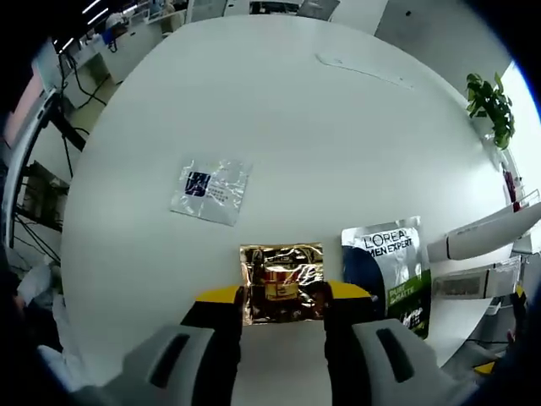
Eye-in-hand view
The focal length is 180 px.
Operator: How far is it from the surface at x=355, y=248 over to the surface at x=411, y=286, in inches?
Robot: About 3.3 in.
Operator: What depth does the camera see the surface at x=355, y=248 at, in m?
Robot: About 0.139 m.
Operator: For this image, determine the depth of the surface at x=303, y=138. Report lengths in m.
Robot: About 0.178 m.
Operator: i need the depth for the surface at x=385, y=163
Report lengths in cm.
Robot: About 17.7 cm.
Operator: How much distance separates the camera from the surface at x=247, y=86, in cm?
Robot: About 20.6 cm.
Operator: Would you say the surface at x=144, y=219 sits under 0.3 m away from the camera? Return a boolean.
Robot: True
